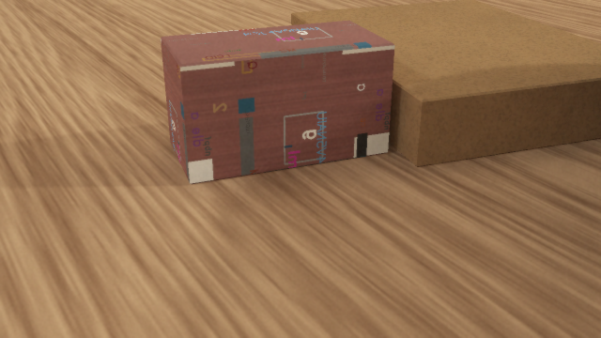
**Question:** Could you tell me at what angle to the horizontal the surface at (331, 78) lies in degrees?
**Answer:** Approx. 90°.

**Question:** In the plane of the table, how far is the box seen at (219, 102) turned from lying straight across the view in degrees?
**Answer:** Approx. 20°.

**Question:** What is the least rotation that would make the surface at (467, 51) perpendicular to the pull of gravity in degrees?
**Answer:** Approx. 0°.

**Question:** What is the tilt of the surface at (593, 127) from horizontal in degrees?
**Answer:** Approx. 90°.

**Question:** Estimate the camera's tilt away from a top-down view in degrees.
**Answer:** Approx. 64°.

